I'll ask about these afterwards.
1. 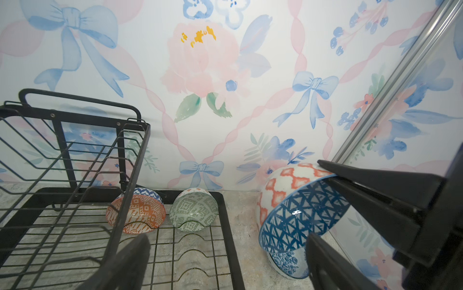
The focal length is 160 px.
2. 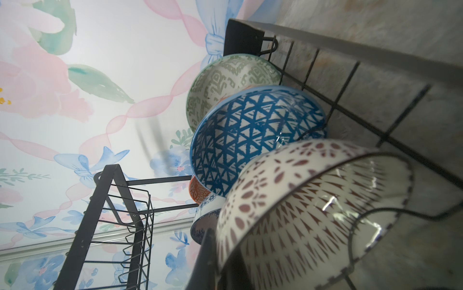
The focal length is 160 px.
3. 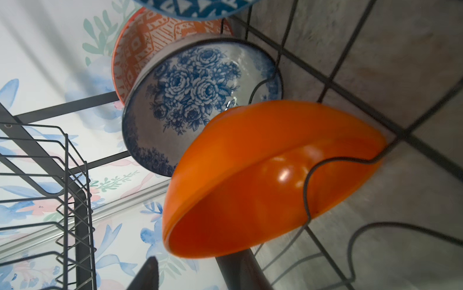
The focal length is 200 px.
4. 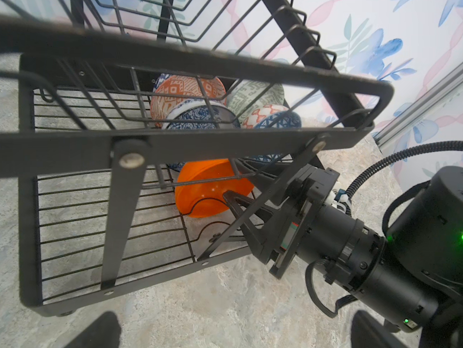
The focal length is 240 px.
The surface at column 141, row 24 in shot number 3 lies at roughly 16.5 centimeters from the camera.
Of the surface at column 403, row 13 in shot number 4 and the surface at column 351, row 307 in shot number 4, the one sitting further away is the surface at column 403, row 13 in shot number 4.
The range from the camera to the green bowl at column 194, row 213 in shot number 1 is 44.8 centimeters.
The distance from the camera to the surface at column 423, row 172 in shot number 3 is 10.3 centimeters.
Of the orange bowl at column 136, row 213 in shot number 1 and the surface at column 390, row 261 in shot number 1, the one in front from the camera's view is the orange bowl at column 136, row 213 in shot number 1.
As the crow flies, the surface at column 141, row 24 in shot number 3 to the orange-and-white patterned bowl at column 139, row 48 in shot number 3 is 1.9 centimeters.
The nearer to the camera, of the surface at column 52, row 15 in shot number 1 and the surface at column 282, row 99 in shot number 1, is the surface at column 52, row 15 in shot number 1.
